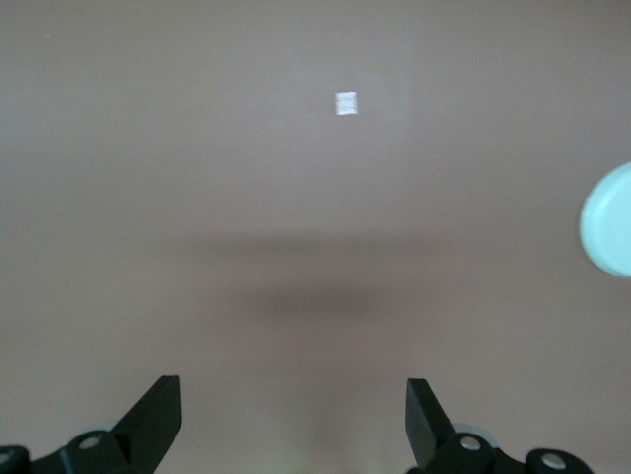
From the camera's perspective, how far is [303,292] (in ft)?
1.96

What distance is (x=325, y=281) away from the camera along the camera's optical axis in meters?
0.59

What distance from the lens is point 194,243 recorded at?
0.58 m

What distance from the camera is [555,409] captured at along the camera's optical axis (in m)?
0.63

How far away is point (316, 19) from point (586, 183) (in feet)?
1.48

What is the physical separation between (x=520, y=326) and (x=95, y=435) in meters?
0.63

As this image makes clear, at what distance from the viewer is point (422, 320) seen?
602 millimetres

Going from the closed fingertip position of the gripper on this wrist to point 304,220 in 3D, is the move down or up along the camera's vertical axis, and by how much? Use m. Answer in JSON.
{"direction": "up", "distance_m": 0.093}

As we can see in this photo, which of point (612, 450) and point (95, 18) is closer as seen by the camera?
point (95, 18)

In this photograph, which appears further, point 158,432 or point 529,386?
point 529,386

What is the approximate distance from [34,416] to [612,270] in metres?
0.97

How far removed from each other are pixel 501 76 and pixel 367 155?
21.3 centimetres

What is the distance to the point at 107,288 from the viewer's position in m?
0.60

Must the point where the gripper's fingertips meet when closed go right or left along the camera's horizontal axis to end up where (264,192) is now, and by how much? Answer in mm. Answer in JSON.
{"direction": "left", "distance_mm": 69}

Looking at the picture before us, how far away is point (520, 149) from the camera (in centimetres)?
54.6

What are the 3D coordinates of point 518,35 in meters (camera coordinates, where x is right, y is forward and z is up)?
(0.271, 0.515, 0.280)

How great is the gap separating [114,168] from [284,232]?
0.880ft

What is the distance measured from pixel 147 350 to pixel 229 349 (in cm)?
13.5

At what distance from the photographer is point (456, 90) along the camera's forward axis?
531 mm

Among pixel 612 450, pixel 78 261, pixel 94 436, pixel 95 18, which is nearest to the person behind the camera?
pixel 94 436

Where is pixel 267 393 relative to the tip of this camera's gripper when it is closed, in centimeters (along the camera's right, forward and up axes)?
(-7.4, 47.0, -19.1)

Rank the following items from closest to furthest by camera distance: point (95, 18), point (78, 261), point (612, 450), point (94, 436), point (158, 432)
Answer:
point (94, 436) < point (158, 432) < point (95, 18) < point (78, 261) < point (612, 450)

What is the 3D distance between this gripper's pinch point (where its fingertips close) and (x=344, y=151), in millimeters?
434

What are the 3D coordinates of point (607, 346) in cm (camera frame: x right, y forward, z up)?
(46.3, 60.6, -16.7)

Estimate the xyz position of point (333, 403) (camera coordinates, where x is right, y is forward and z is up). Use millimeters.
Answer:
(25, 635, -270)

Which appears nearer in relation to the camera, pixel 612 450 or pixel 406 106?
pixel 406 106

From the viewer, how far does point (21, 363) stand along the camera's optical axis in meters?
0.63
